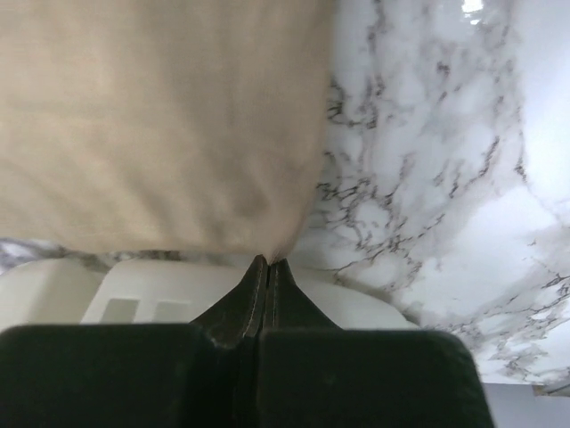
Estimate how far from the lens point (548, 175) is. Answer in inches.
Approximately 4.5 inches
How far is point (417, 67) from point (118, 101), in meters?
Approximately 0.081 meters
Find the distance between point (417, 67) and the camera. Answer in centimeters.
Approximately 8.6 centimeters
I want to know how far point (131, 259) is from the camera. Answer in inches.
Approximately 7.1 inches
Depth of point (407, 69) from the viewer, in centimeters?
Approximately 8.7 centimeters
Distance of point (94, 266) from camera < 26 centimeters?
Yep
